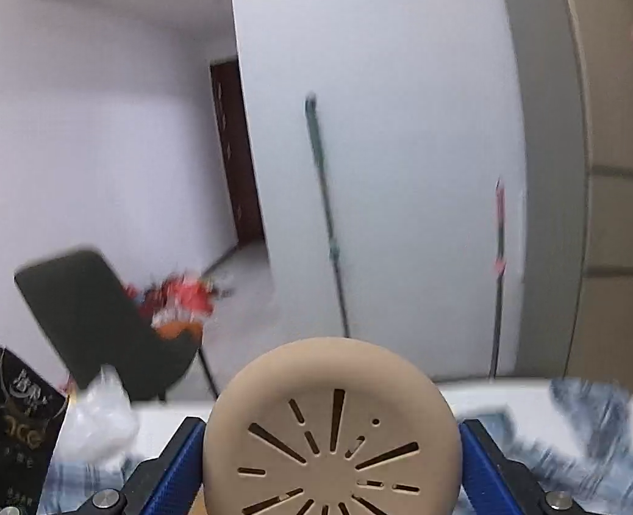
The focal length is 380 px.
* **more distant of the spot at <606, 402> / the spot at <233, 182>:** the spot at <233, 182>
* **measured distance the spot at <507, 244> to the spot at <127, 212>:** 93.4 in
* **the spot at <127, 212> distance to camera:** 95.9 in
